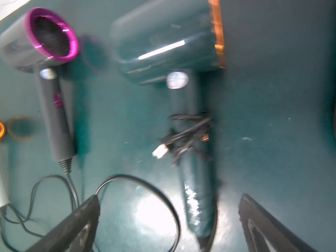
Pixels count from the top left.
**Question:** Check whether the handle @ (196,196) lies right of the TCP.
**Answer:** yep

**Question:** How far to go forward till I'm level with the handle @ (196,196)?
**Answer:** Still 4 cm.

